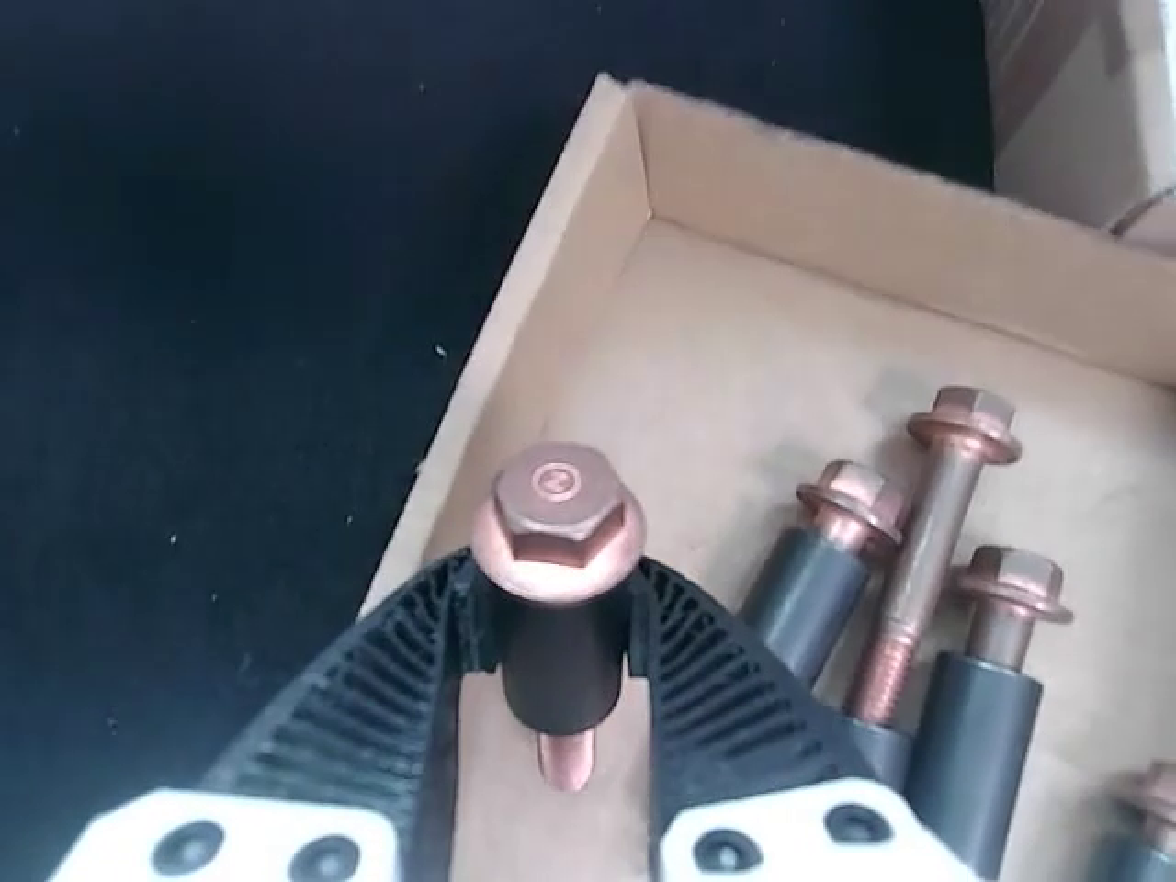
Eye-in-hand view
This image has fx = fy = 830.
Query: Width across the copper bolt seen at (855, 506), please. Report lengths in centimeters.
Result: 1.8 cm.
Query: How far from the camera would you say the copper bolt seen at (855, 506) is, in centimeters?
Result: 14.7 cm.
